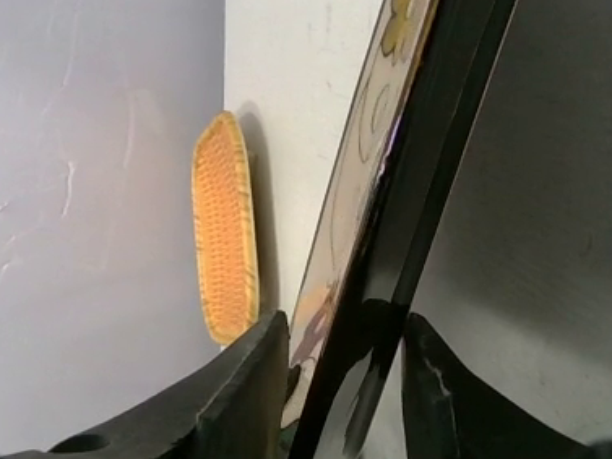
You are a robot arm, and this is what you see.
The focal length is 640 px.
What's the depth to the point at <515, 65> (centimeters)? Approximately 22.3 centimeters.
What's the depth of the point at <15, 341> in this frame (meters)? The camera is 0.691 meters from the point at <15, 341>.
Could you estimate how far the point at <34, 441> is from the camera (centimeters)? That's 72.9 centimeters.
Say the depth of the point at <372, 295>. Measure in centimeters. About 12.0 centimeters from the camera.
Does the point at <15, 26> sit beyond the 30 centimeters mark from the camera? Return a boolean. true
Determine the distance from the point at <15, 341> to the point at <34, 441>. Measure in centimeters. Estimated: 12.6 centimeters.
